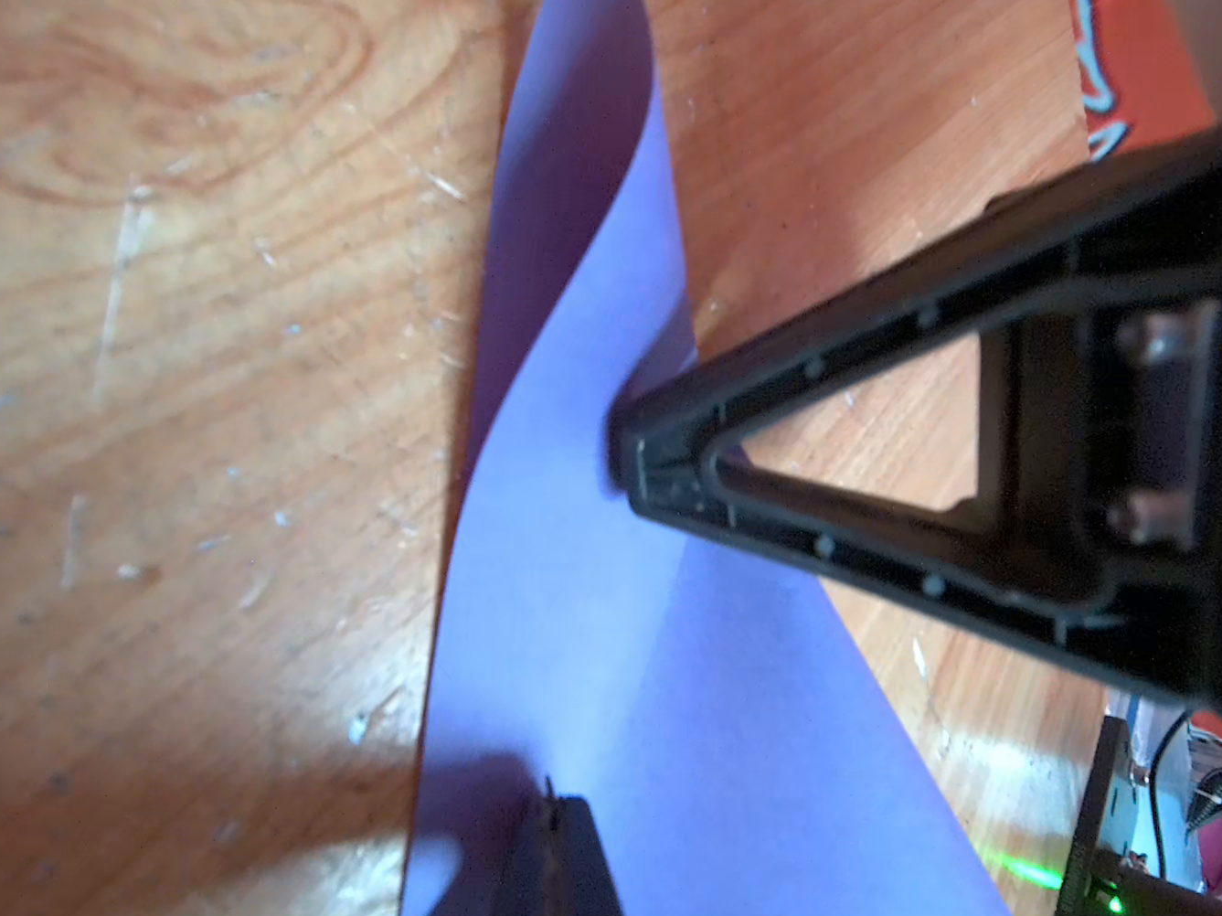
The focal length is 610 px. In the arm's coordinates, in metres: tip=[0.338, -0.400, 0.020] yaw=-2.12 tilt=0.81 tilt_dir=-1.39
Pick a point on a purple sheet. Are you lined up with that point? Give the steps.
Purple sheet: at (615, 689)
Going straight down, the gripper lands at: (541, 825)
Error right in the image ~ 0.015 m
Error up in the image ~ 0.017 m
Image right, in the arm's axes = (cos(yaw), sin(yaw)) = (cos(-2.12), sin(-2.12)) = (-0.522, -0.853)
Image up, in the arm's axes = (-sin(yaw), cos(yaw)) = (0.853, -0.522)
Move = error right * image right + error up * image up = 0.015 * (-0.522, -0.853) + 0.017 * (0.853, -0.522) = (0.007, -0.022) m
Target = tip + move = (0.338, -0.400) + (0.007, -0.022) = (0.345, -0.422) m
Distance to move = sqrt(0.007**2 + (-0.022)**2) = 0.023 m
Lined up (within 0.02 m)? 0.023 >= 0.02, so no
